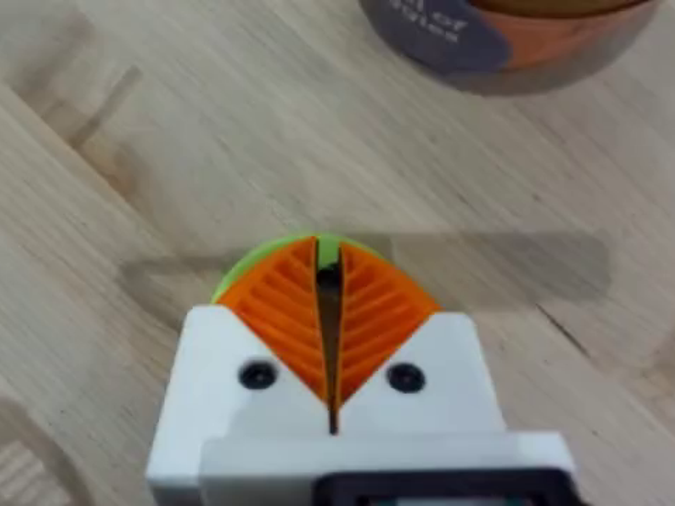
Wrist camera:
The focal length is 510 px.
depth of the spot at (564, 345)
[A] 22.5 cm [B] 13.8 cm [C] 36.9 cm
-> [A] 22.5 cm
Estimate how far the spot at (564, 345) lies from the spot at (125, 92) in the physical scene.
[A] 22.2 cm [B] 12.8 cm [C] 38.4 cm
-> [A] 22.2 cm
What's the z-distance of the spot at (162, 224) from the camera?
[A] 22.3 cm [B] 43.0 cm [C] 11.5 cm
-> [A] 22.3 cm
